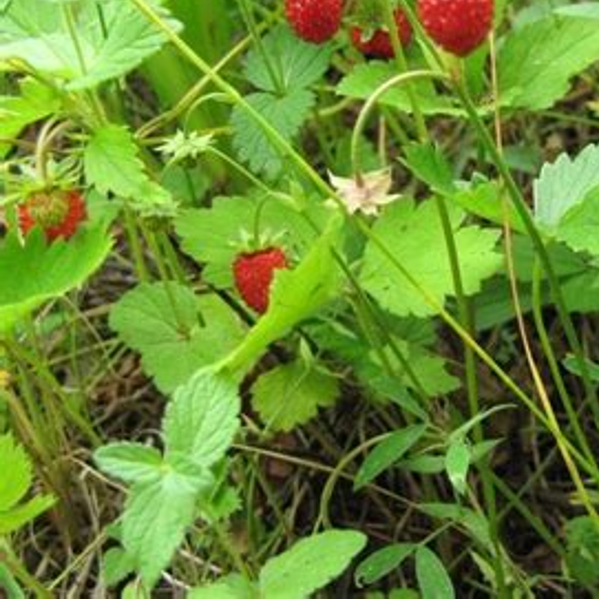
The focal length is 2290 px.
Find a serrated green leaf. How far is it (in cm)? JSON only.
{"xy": [423, 257], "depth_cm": 43.8}
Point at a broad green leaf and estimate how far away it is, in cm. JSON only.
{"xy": [292, 299], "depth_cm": 39.0}
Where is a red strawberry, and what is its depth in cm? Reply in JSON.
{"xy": [456, 7], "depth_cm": 34.4}
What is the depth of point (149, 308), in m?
0.464
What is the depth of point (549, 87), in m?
0.464
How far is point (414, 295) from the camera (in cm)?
43.0
